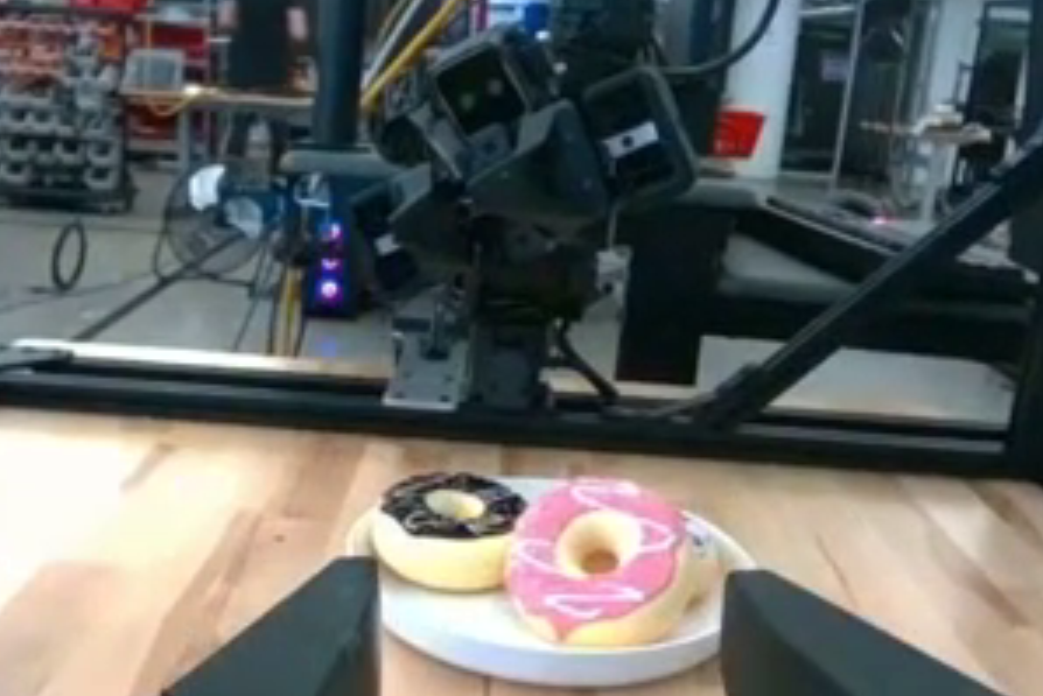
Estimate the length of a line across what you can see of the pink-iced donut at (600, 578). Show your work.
Actual size ≈ 8.4 cm
Edge pixels: (509, 563), (691, 563)
Size in the image = 691 - 509 = 182 px
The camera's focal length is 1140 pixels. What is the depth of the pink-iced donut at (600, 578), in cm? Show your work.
Distance from the camera = focal length * actual size / size in the image = 1140 * 8.4 / 182 = 52.6 cm
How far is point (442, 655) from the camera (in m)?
0.480
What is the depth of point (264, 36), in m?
4.322
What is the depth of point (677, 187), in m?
0.550
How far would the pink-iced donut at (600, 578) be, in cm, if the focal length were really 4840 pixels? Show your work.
Distance from the camera = focal length * actual size / size in the image = 4840 * 8.4 / 182 = 223.4 cm
